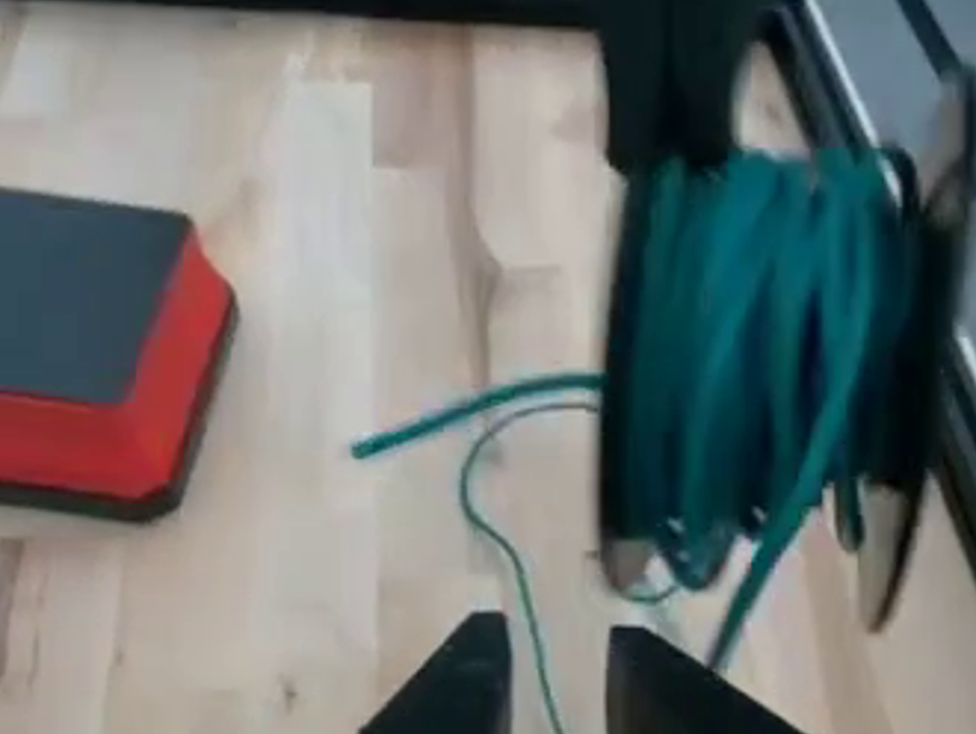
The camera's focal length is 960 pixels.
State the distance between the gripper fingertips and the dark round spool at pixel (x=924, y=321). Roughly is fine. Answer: About 6 cm.
